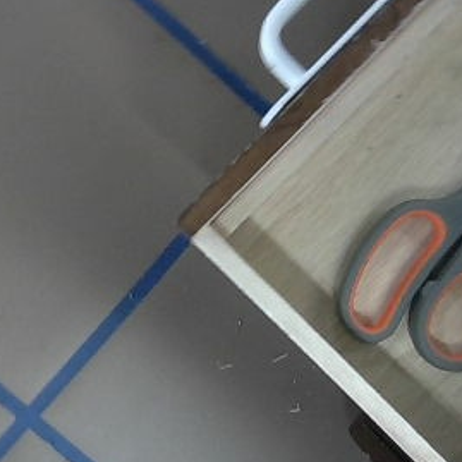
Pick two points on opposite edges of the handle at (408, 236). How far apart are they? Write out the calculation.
Physical size ≈ 3.1 cm
Edges: (383, 217), (438, 258)
Size in the image = √((438 - 383)² + (258 - 217)²) = 69 px
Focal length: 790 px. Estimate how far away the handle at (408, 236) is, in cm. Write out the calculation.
Depth = focal length · physical size / size in the image = 790 · 3.1 / 69 = 35.5 cm
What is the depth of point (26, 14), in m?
0.478
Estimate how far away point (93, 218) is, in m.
0.484
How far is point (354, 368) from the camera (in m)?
0.362
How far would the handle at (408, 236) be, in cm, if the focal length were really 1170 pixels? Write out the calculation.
Depth = focal length · physical size / size in the image = 1170 · 3.1 / 69 = 52.6 cm
